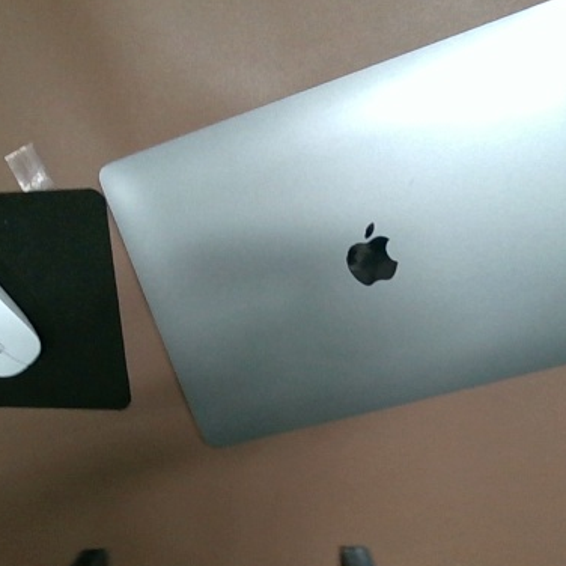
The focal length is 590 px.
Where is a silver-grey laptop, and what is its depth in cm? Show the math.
Position in the image: (402, 234)
Endpoints: (342, 79), (457, 389)
Apparent span = √((457 − 342)² + (389 − 79)²) = 331 px
True span ≈ 21.1 cm
Distance from the camera = focal length × true span / apparent span = 590 × 21.1 / 331 = 37.6 cm
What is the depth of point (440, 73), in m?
0.336
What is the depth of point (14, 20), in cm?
36.0
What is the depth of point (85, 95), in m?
0.370
